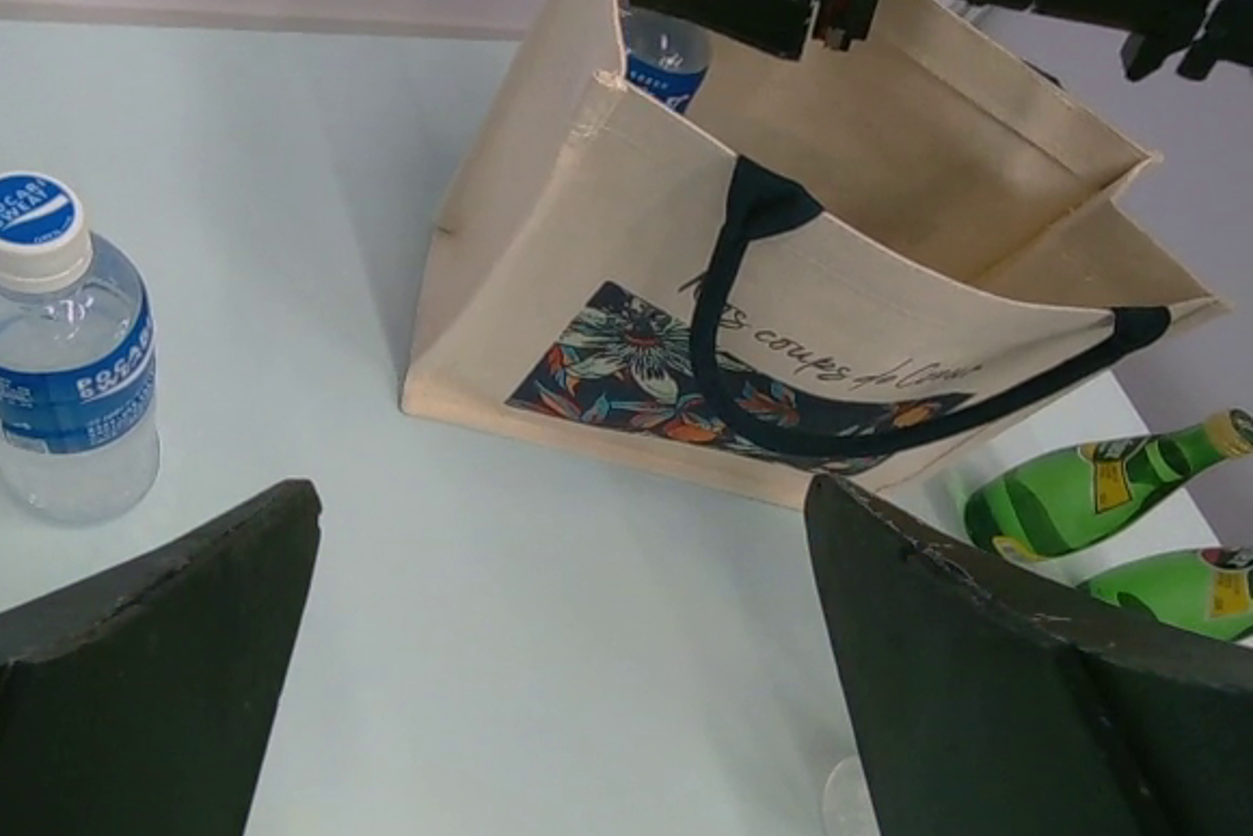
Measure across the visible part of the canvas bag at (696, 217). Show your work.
Physical size ~ 30.7 cm
Endpoints: (489, 121), (1063, 389)
Apparent size = sqrt((1063 - 489)**2 + (389 - 121)**2) = 633 px
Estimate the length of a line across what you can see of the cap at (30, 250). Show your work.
Physical size ~ 3.4 cm
Endpoints: (30, 173), (30, 292)
Apparent size = 292 - 173 = 119 px
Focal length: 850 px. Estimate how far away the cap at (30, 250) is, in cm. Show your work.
Distance = focal length * physical size / apparent size = 850 * 3.4 / 119 = 24.3 cm
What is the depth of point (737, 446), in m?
0.483
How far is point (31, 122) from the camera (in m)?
0.464
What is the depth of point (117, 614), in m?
0.088
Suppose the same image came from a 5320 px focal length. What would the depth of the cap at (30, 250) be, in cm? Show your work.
Distance = focal length * physical size / apparent size = 5320 * 3.4 / 119 = 152.0 cm
